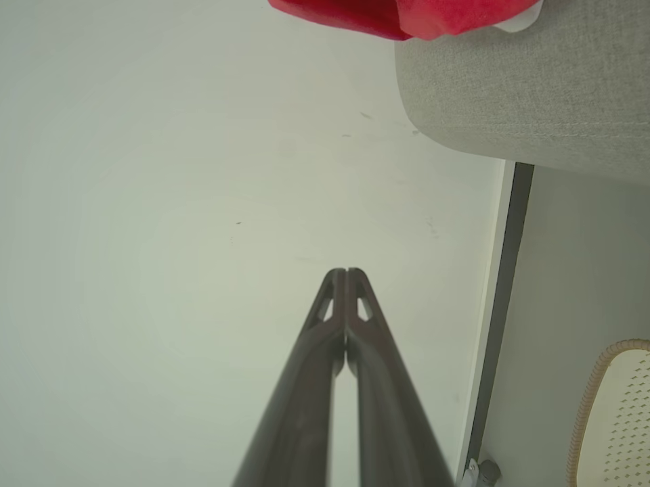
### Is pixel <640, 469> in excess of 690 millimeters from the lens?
No.

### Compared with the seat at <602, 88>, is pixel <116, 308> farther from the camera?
Yes.

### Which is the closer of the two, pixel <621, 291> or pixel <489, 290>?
Pixel <621, 291>.

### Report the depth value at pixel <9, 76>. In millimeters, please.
539 millimeters.

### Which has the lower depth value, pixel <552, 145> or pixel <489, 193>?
Pixel <552, 145>.

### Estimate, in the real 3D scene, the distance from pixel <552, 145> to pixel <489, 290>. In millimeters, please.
583 millimeters.

